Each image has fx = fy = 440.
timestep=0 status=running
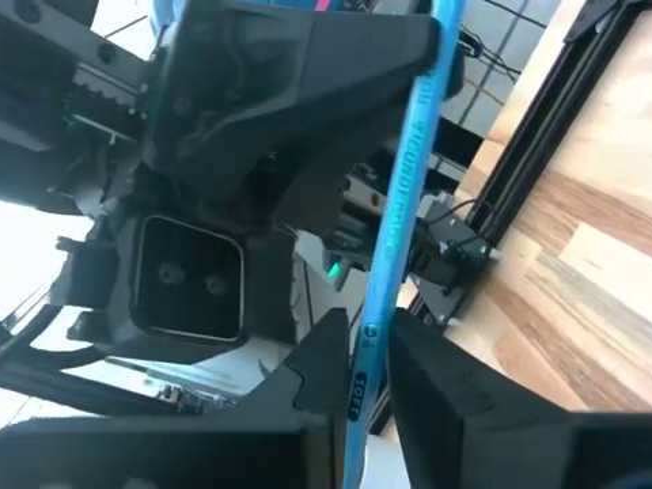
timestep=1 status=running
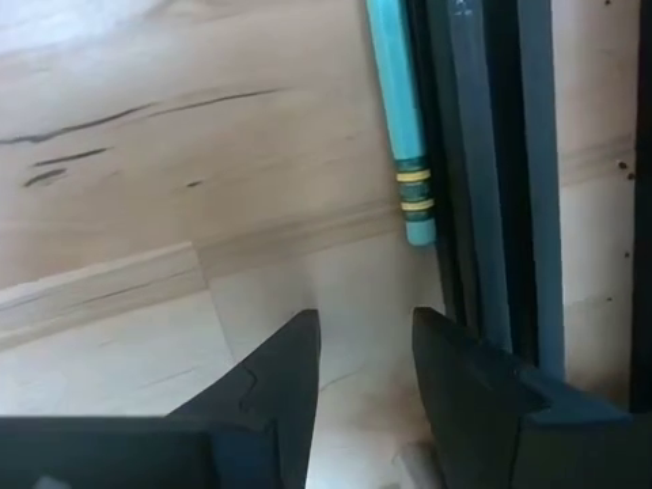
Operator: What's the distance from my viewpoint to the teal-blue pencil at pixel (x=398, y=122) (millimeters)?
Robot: 92 mm
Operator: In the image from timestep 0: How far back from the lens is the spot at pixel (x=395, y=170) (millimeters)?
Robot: 105 mm
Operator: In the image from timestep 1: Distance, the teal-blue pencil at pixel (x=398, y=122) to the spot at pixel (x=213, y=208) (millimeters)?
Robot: 43 mm
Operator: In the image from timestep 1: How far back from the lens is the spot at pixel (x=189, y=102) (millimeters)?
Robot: 85 mm
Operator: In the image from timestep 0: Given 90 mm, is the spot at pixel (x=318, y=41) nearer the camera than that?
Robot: nope
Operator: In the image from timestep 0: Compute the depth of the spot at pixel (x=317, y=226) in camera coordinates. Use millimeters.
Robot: 193 mm
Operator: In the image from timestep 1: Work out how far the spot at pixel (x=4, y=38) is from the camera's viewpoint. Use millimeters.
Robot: 77 mm
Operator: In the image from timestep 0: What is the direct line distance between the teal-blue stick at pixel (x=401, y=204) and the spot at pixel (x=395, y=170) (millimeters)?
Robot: 9 mm
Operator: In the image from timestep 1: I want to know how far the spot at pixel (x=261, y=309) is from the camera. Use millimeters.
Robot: 103 mm
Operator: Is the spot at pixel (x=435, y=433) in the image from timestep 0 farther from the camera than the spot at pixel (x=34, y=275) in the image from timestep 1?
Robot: nope
